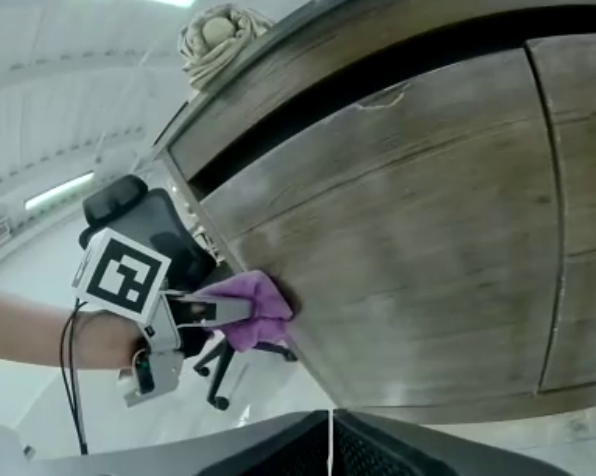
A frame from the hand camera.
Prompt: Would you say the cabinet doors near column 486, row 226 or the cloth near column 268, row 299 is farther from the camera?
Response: the cloth

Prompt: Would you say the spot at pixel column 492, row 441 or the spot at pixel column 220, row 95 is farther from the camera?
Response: the spot at pixel column 492, row 441

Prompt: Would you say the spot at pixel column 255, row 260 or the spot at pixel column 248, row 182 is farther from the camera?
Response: the spot at pixel column 255, row 260

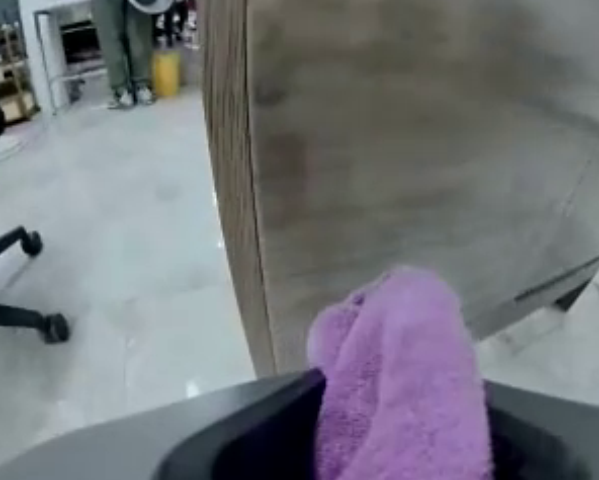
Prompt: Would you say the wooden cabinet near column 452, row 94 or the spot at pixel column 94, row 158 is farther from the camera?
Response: the spot at pixel column 94, row 158

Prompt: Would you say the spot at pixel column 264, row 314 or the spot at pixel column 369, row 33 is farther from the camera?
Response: the spot at pixel column 264, row 314

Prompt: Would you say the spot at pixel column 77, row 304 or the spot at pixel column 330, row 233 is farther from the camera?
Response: the spot at pixel column 77, row 304

